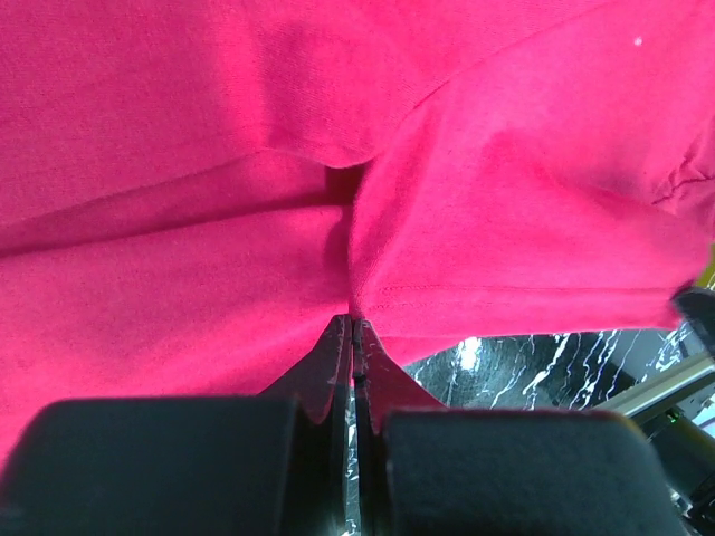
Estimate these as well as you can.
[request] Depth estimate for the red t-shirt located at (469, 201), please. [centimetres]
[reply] About 16.0cm from the camera.
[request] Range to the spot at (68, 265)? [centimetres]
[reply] I'd say 11.4cm.
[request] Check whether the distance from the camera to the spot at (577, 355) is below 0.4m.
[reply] Yes.
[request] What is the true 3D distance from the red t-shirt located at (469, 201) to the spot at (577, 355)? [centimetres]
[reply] ~19.2cm
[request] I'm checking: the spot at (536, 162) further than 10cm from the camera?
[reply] Yes.
